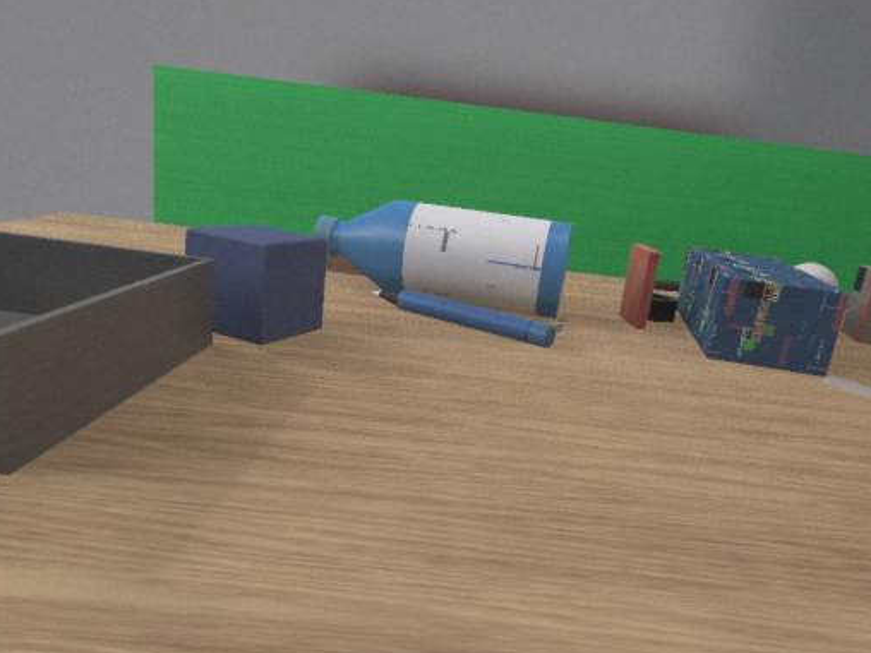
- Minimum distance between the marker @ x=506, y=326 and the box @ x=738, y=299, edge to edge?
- 4.1 inches
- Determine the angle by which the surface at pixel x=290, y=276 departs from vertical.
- 0°
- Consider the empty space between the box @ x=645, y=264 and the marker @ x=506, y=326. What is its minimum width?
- 4.2 inches
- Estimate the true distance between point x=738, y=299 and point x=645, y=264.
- 3.3 inches
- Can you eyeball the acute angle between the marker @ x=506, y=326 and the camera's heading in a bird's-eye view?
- 58°
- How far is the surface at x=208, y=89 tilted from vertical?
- 0°
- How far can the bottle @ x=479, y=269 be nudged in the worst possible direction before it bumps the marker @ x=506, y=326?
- 0.7 inches
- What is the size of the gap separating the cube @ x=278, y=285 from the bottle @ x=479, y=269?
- 4.0 inches
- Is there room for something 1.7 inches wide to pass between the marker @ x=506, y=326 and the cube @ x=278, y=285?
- yes
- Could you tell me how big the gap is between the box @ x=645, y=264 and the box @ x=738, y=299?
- 1.3 inches
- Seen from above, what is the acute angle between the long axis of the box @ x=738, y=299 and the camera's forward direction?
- 10°
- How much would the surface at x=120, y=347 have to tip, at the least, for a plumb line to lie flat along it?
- 0°
